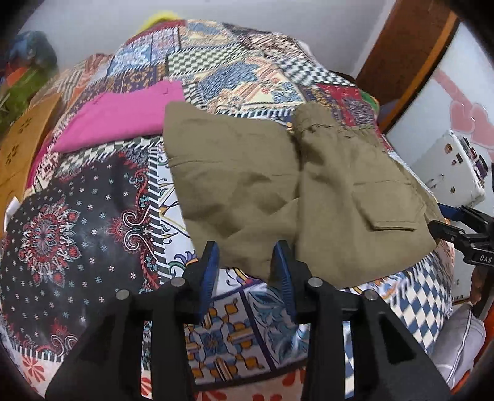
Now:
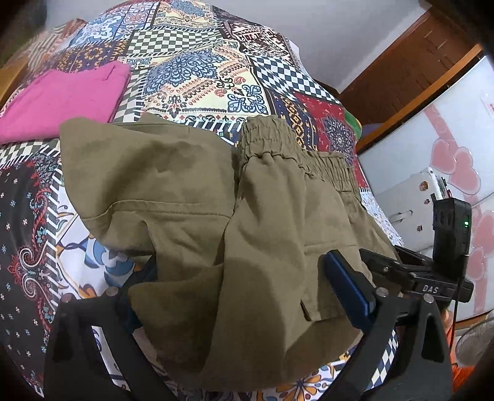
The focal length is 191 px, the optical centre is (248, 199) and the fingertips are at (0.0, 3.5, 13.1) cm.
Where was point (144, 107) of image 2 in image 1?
[210, 108]
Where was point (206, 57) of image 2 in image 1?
[244, 67]
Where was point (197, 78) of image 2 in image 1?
[245, 83]
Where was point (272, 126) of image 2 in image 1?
[313, 108]
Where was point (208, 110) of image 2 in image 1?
[261, 103]
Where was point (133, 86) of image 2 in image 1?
[190, 96]
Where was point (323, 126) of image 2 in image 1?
[345, 106]
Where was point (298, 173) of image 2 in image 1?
[338, 136]
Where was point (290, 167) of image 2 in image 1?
[332, 132]
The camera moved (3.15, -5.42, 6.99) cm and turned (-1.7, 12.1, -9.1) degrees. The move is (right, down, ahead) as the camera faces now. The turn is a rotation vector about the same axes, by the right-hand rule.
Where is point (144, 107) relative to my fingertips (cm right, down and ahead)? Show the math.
In image 1: (210, 108)
Lens distortion: too large to triangulate
Depth ~ 18.2 cm
Right of the camera ~ -12.3 cm
Down from the camera ~ -10.8 cm
From the fingertips = (right, down, depth) - fingertips = (-12.3, -10.8, 18.2) - (0.0, 3.5, 13.1) = (-12.3, -14.3, 5.1) cm
Between the fingers? no
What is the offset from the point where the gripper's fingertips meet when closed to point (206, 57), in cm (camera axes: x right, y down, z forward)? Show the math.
In image 1: (244, 67)
Lens distortion: too large to triangulate
Depth ~ 21.3 cm
Right of the camera ~ -5.9 cm
Down from the camera ~ -20.4 cm
From the fingertips = (right, down, depth) - fingertips = (-5.9, -20.4, 21.3) - (0.0, 3.5, 13.1) = (-5.9, -23.9, 8.2) cm
Between the fingers? no
